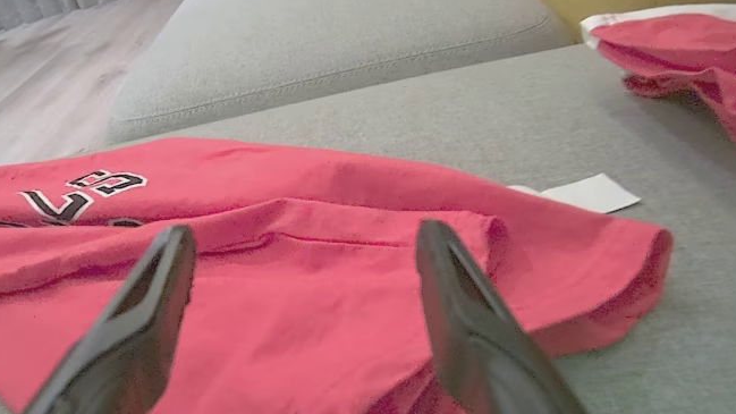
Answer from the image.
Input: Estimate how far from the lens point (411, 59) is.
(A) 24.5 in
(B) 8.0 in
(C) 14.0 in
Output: A
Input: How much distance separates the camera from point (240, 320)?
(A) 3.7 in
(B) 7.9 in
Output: B
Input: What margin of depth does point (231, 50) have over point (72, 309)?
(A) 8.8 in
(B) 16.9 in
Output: B
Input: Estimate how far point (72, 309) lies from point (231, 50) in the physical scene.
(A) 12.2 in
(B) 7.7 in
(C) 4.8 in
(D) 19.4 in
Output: D
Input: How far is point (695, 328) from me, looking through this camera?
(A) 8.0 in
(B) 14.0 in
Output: A
